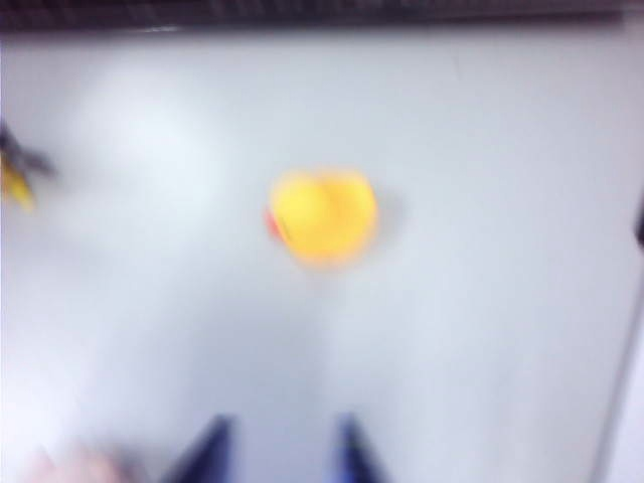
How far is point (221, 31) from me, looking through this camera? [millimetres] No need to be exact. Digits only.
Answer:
289
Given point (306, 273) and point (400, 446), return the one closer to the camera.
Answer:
point (400, 446)
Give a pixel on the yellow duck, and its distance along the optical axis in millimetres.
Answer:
(322, 215), 200 mm
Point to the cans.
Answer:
not visible
